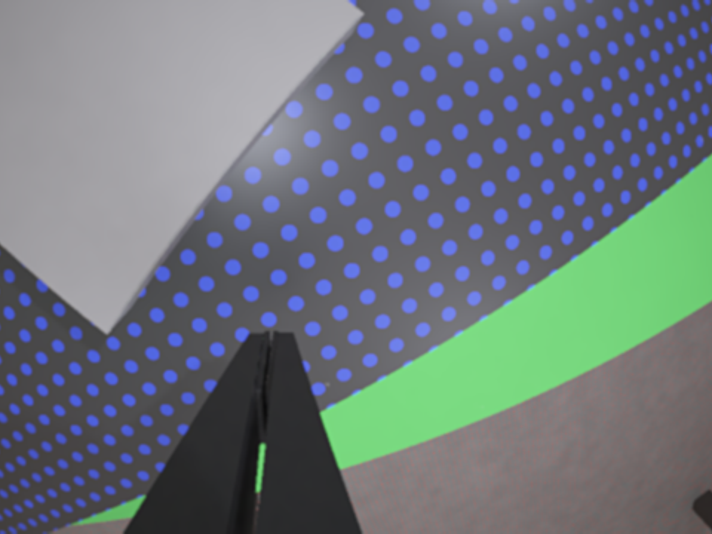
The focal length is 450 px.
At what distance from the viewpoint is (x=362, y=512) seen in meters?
1.019

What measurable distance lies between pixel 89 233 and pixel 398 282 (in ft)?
0.354

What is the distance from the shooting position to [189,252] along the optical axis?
15.3 centimetres

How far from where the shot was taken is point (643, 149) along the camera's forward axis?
6.59 inches

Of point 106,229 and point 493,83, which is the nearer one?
point 106,229

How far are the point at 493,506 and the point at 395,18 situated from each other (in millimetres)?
1253

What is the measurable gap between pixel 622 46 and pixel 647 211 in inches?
2.88

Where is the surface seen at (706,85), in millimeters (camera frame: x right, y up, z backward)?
(175, 88, -164)

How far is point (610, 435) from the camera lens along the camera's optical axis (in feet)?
3.549

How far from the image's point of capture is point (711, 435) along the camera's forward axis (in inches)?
47.32

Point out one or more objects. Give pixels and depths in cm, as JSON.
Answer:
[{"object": "box", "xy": [88, 116], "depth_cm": 11.0}]

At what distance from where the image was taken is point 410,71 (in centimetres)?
14.7

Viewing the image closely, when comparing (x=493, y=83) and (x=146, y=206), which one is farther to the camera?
(x=493, y=83)

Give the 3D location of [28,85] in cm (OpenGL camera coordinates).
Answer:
(-9.8, 5.6, -10.4)

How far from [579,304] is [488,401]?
0.058 metres

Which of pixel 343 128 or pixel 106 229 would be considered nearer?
pixel 106 229

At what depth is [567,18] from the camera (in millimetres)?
148

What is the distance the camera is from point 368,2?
0.138 m
